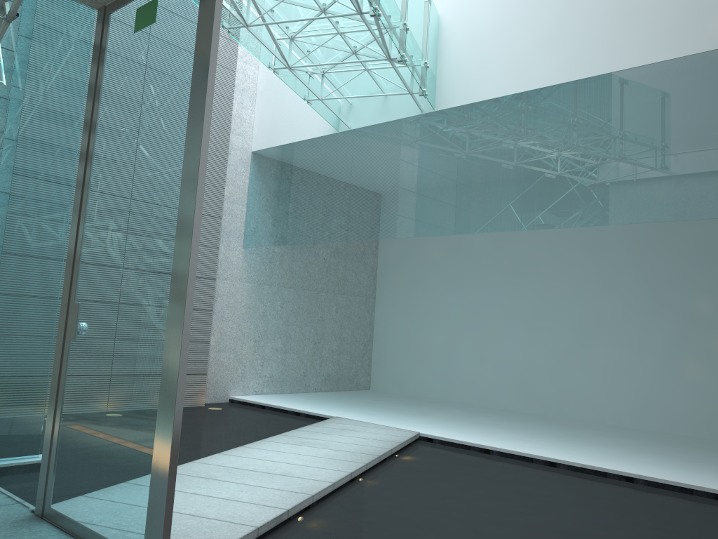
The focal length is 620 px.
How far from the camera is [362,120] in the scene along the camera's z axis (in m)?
5.81

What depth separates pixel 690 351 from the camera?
580 cm

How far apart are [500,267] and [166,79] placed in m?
5.61

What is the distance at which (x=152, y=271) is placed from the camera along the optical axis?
6.78 ft

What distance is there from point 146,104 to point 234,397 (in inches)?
186

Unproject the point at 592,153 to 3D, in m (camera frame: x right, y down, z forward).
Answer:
(1.62, -0.66, 4.32)

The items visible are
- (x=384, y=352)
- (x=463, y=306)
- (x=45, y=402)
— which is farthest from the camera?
(x=384, y=352)

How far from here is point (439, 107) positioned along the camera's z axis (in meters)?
5.24

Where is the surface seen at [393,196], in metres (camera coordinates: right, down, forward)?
(0.30, -0.45, 5.45)

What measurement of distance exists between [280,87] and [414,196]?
2314 mm

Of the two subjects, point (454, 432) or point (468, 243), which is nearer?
point (454, 432)

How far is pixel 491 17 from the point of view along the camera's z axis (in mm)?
5029

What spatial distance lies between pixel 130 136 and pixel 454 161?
10.6ft

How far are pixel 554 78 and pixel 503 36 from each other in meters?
0.62

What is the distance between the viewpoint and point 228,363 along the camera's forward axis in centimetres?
653

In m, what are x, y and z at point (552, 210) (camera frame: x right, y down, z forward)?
(1.38, -0.27, 4.45)

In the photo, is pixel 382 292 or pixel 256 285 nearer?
pixel 256 285

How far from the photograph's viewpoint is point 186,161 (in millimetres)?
2023

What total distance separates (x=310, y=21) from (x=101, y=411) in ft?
10.4

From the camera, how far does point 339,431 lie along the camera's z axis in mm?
4695

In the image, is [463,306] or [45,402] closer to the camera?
[45,402]

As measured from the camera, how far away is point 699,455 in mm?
4662

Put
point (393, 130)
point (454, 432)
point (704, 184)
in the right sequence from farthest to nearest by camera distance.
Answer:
point (393, 130) → point (454, 432) → point (704, 184)
